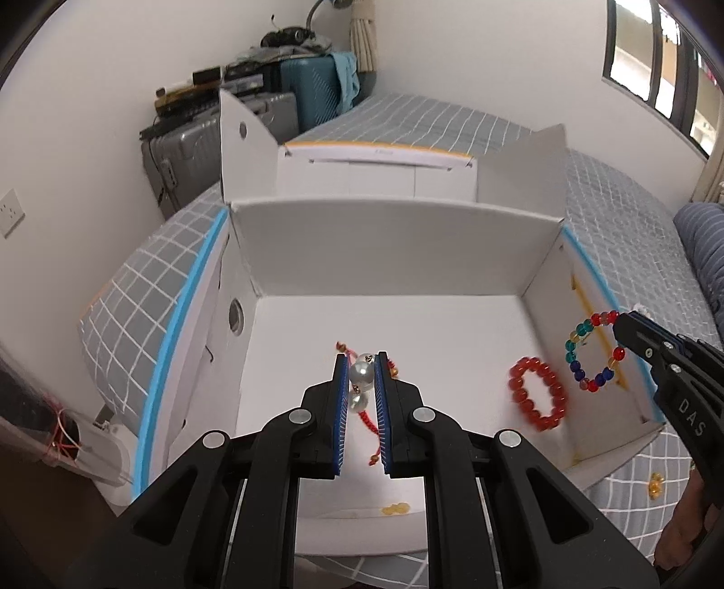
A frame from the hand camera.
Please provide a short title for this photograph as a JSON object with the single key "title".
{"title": "Beaded Bracelets and an Open White Box on a Bed"}

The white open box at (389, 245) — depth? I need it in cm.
Around 25.2cm

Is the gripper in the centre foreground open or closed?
The gripper is slightly open, with a narrow gap between its jaws.

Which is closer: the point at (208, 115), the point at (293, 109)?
The point at (208, 115)

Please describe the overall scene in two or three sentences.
An open white box rests on a bed with grey checked bedding, and beaded items, including a red bracelet, lie inside it. Black gripper jaws extend into view from the bottom, while a second black device at the right holds a multicoloured beaded bracelet near the edge of the box. Suitcases and other belongings are stacked against the wall in the background, and a window is visible at the upper right.

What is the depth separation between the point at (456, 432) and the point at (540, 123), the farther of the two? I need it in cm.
Around 72.6cm

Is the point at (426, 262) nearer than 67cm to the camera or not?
Yes

